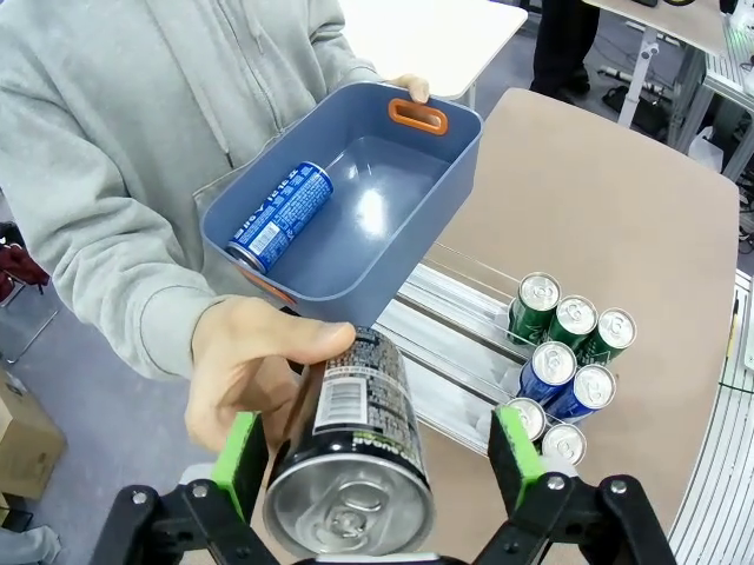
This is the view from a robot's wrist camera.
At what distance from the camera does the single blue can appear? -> Looks like 17.3 in.
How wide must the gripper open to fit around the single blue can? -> I'd estimate 2.0 in.
